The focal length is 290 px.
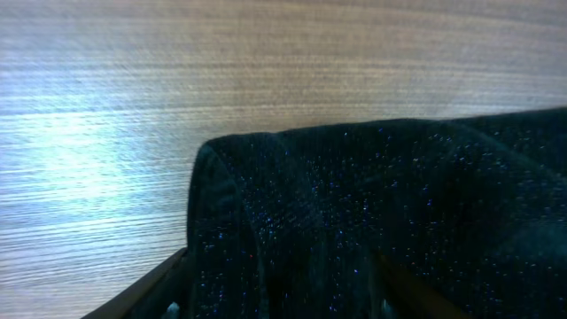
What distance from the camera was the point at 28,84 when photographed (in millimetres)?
174

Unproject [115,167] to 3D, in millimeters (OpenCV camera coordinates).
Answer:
(-106, 4, 180)

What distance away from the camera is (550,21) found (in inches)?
9.31

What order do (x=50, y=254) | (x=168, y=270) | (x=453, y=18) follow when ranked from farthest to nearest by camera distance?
(x=453, y=18)
(x=50, y=254)
(x=168, y=270)

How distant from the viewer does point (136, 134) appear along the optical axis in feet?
0.598

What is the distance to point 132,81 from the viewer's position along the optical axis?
18.3cm

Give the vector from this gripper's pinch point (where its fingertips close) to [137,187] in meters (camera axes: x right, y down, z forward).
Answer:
(-0.092, -0.016, 0.086)

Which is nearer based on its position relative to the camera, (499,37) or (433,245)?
(433,245)

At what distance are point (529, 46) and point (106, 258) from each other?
0.351 metres

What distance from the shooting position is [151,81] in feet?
0.607

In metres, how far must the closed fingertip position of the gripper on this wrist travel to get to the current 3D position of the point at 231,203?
0.087

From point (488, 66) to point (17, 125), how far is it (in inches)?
13.08

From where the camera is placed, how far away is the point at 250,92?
195 millimetres

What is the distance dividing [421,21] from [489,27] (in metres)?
0.060

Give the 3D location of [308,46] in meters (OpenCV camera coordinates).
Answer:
(0.017, -0.080, 0.203)

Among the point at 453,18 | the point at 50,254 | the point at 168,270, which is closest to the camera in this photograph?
the point at 168,270

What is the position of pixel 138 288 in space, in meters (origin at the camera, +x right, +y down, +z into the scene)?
(-0.034, 0.030, 0.066)

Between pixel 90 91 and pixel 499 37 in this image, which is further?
pixel 499 37

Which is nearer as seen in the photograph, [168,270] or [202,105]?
[168,270]

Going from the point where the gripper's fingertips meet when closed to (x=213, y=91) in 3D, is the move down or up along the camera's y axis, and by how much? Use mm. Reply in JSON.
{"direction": "up", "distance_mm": 79}

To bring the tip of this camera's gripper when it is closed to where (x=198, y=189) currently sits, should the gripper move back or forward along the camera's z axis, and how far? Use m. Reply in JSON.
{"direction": "forward", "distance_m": 0.087}

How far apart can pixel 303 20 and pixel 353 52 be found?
0.138ft

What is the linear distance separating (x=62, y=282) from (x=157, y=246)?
58mm

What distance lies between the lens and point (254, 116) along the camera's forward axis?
0.639 ft

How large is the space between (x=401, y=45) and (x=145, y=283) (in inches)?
8.75

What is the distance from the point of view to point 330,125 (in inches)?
7.42

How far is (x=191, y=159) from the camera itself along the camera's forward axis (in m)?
0.187
